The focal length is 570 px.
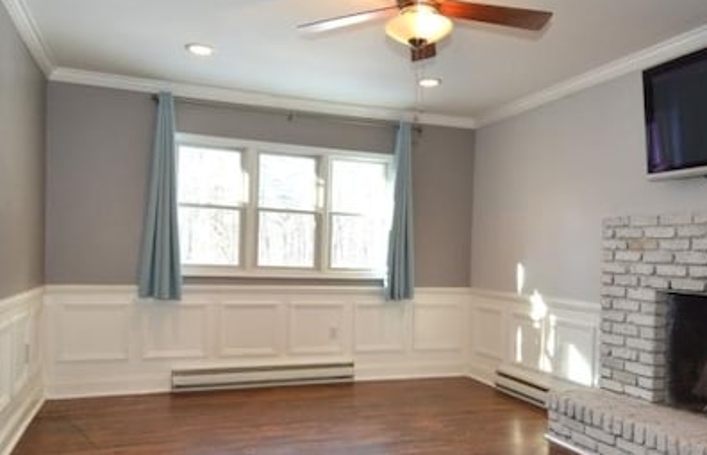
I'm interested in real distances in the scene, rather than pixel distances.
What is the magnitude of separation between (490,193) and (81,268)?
371cm

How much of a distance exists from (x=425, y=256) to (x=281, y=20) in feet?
9.36

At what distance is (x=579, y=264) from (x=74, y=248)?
13.1 feet

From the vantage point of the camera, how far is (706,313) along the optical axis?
3622 millimetres

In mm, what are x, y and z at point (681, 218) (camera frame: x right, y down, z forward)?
(1969, -47, 3439)

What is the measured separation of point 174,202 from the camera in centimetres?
472

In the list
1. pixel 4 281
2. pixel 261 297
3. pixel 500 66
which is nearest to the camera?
pixel 4 281

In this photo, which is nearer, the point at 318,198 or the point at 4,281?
the point at 4,281

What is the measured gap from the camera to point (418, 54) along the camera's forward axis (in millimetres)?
2780

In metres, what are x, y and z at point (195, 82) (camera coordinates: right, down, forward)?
(-1.31, -1.19, 4.86)

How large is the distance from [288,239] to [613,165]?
2.77m

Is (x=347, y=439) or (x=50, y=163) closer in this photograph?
(x=347, y=439)

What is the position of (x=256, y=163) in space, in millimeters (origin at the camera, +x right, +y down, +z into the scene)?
(-868, -561, 5161)

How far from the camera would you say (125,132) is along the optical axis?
15.7 ft

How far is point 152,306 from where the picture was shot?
188 inches

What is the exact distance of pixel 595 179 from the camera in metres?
4.27

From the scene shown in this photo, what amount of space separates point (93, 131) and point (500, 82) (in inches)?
129

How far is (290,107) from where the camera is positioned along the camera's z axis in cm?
521

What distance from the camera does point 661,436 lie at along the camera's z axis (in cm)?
293

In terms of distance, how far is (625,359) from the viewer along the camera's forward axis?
12.2 ft

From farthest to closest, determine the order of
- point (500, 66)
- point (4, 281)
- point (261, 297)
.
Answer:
point (261, 297) → point (500, 66) → point (4, 281)

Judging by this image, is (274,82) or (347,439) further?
(274,82)

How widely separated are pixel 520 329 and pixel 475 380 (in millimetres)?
809
